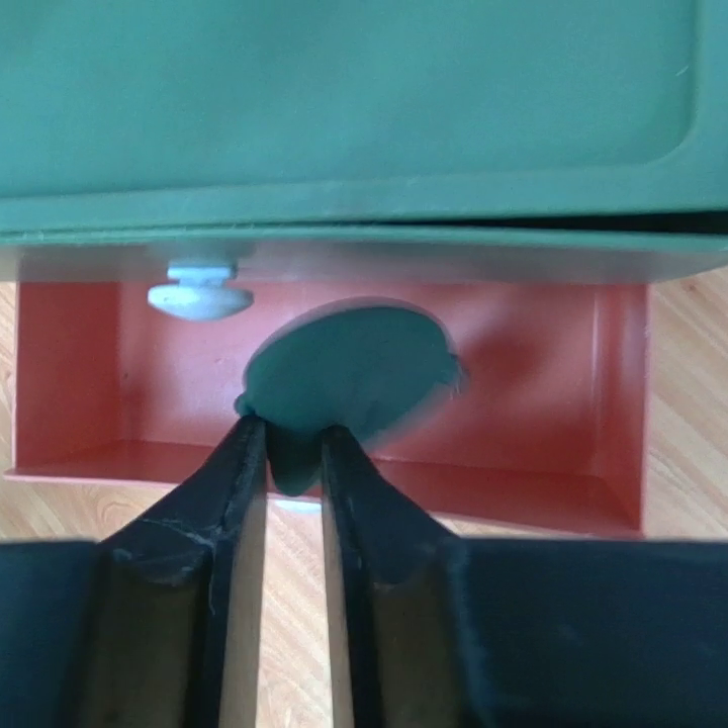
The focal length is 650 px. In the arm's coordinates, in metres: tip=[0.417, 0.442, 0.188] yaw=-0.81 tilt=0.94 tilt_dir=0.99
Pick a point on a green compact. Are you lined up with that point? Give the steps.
Green compact: pixel (352, 371)
Going straight down, the gripper lands at: (296, 436)
Gap right in the picture ≈ 0.017 m
Gap up in the picture ≈ 0.015 m
Picture right, in the arm's axes = (cos(yaw), sin(yaw)) = (cos(-0.81), sin(-0.81)) = (0.689, -0.724)
Picture up, in the arm's axes = (-sin(yaw), cos(yaw)) = (0.724, 0.689)
Move = gap right * picture right + gap up * picture up = 0.017 * (0.689, -0.724) + 0.015 * (0.724, 0.689) = (0.023, -0.002) m
Goal = tip + move = (0.417, 0.442) + (0.023, -0.002) = (0.440, 0.440) m
Distance to move = sqrt(0.023^2 + (-0.002)^2) = 0.023 m
Lined up (within 0.02 m)? 0.023 >= 0.02, so no
